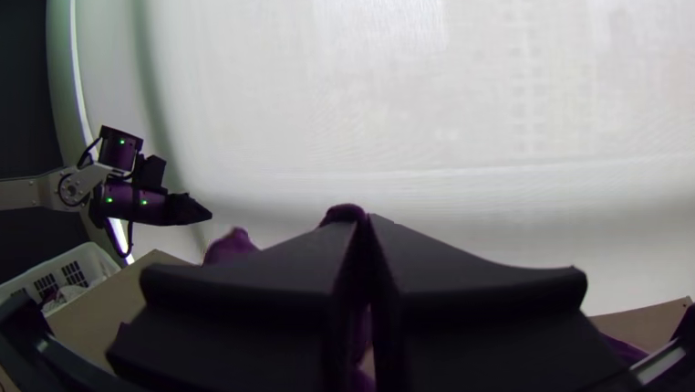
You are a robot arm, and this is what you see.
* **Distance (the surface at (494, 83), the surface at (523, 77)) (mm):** 41
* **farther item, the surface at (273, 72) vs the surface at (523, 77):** surface at (273, 72)
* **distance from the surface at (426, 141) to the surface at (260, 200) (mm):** 348
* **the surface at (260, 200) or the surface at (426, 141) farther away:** surface at (260, 200)
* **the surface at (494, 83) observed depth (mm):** 360
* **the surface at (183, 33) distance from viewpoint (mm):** 522
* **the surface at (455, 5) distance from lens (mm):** 334
